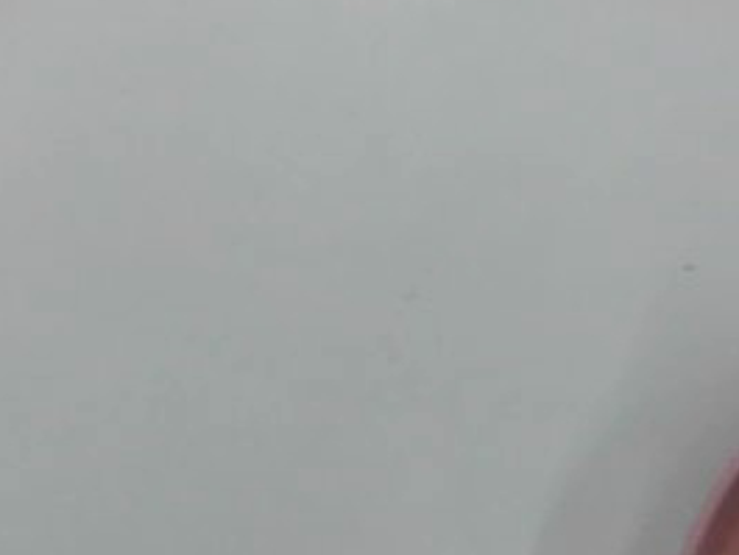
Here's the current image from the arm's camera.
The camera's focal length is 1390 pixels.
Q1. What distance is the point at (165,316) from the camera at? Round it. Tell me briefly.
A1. In this image, the depth of the point at (165,316) is roughly 41 cm.

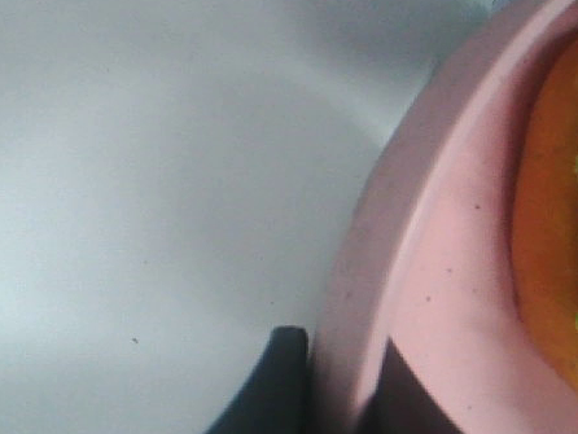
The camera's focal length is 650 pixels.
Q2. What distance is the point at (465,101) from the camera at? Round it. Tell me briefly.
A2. In this image, the depth of the point at (465,101) is roughly 10 cm.

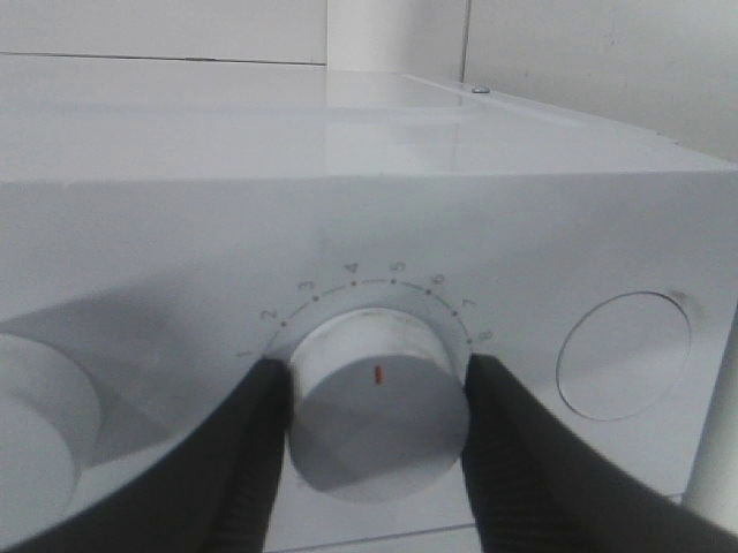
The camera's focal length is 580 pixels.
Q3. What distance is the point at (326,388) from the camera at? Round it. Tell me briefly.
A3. In this image, the depth of the point at (326,388) is roughly 10 cm.

